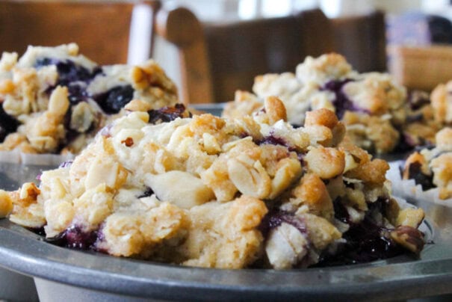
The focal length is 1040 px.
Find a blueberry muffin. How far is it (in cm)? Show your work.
Position in the image: (336, 95)
Edges: (237, 92), (406, 113)
Size in the image = √((406 − 237)² + (113 − 92)²) = 170 px
Actual size ≈ 7.3 cm
Depth = focal length × actual size / size in the image = 1040 × 7.3 / 170 = 44.7 cm
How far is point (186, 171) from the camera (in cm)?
31.4
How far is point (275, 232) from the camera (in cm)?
30.0
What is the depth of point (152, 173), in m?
0.31
